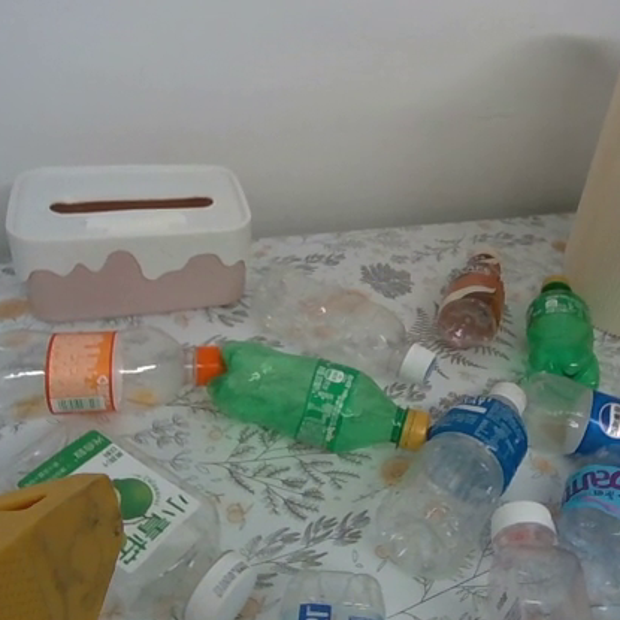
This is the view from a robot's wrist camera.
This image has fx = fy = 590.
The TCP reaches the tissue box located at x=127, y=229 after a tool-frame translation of 219 mm left, 94 mm down and 377 mm forward.
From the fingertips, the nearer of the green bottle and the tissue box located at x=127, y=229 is the green bottle.
